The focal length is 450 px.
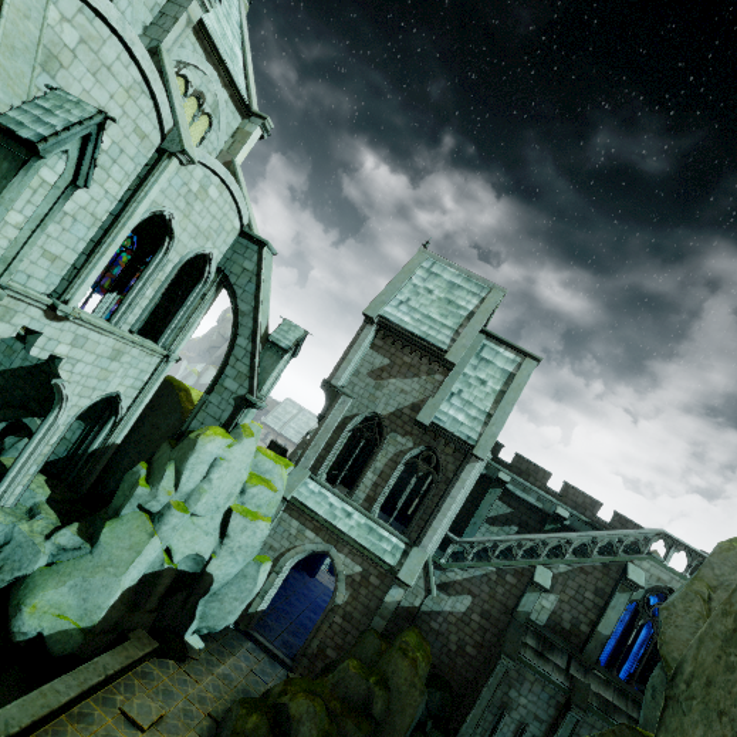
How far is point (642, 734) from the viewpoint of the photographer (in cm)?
707

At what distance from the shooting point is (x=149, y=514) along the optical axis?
1622 cm

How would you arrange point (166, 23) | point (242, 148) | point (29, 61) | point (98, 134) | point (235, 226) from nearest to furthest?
1. point (98, 134)
2. point (29, 61)
3. point (166, 23)
4. point (235, 226)
5. point (242, 148)

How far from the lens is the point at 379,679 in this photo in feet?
55.5

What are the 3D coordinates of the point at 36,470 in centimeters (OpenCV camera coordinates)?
(-1210, 373, 1647)

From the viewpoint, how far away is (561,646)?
774 inches

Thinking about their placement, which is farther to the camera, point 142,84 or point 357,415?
point 357,415

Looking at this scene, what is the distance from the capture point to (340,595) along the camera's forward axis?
67.2 feet

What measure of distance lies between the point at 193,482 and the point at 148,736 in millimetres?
7483

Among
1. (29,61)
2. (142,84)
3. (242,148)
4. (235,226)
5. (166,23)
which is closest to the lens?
(29,61)

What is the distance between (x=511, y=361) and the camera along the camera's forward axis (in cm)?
2441

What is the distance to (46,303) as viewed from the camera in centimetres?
1343

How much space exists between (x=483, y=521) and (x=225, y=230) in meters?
18.9

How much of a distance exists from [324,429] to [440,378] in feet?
21.0

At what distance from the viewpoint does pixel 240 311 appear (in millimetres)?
19169

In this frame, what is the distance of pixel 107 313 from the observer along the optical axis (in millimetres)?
20801

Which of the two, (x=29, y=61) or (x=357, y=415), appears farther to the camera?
(x=357, y=415)

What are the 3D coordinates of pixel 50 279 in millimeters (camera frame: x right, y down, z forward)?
(-9545, -2674, 13658)

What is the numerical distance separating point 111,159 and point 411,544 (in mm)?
18839

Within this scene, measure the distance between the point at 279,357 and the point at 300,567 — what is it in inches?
751

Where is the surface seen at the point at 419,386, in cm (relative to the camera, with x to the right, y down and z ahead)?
(257, 95, 2290)

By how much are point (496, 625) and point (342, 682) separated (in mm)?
7908
